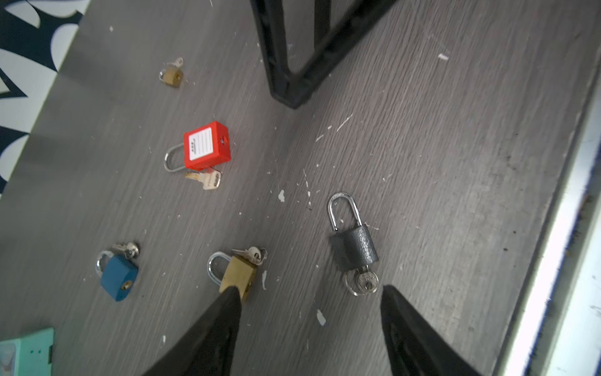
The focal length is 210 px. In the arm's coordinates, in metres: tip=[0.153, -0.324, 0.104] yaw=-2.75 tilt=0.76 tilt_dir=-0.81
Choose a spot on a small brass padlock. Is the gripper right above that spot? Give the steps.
Small brass padlock: pixel (171, 76)
Going straight down, the gripper lands at: (339, 270)
Offset right in the picture ≈ -0.212 m
Offset up in the picture ≈ 0.214 m
Picture right, in the arm's axes = (cos(yaw), sin(yaw)) = (cos(-2.75), sin(-2.75)) = (-0.924, -0.382)
Picture up, in the arm's axes = (-sin(yaw), cos(yaw)) = (0.382, -0.924)
Move = offset right * picture right + offset up * picture up = -0.212 * (-0.924, -0.382) + 0.214 * (0.382, -0.924) = (0.278, -0.117) m
New position = tip + move = (0.153, -0.324) + (0.278, -0.117) = (0.431, -0.441) m
Length of the move = sqrt(0.278^2 + (-0.117)^2) = 0.302 m
Lined up (within 0.02 m)? 0.302 >= 0.02, so no
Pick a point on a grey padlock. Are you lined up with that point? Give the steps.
Grey padlock: pixel (354, 250)
Going straight down, the gripper lands at: (339, 270)
Offset right in the picture ≈ 0.014 m
Offset up in the picture ≈ 0.015 m
Picture right, in the arm's axes = (cos(yaw), sin(yaw)) = (cos(-2.75), sin(-2.75)) = (-0.924, -0.382)
Picture up, in the arm's axes = (-sin(yaw), cos(yaw)) = (0.382, -0.924)
Move = offset right * picture right + offset up * picture up = 0.014 * (-0.924, -0.382) + 0.015 * (0.382, -0.924) = (-0.007, -0.019) m
New position = tip + move = (0.153, -0.324) + (-0.007, -0.019) = (0.146, -0.343) m
Length of the move = sqrt((-0.007)^2 + (-0.019)^2) = 0.02025 m
Lined up (within 0.02 m)? 0.02025 >= 0.02, so no
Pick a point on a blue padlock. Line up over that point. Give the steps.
Blue padlock: pixel (119, 276)
Going straight down, the gripper lands at: (339, 270)
Offset right in the picture ≈ -0.254 m
Offset up in the picture ≈ -0.017 m
Picture right, in the arm's axes = (cos(yaw), sin(yaw)) = (cos(-2.75), sin(-2.75)) = (-0.924, -0.382)
Picture up, in the arm's axes = (-sin(yaw), cos(yaw)) = (0.382, -0.924)
Move = offset right * picture right + offset up * picture up = -0.254 * (-0.924, -0.382) + (-0.017) * (0.382, -0.924) = (0.228, 0.113) m
New position = tip + move = (0.153, -0.324) + (0.228, 0.113) = (0.381, -0.211) m
Length of the move = sqrt(0.228^2 + 0.113^2) = 0.254 m
Lined up before the move (within 0.02 m)? 0.254 >= 0.02, so no
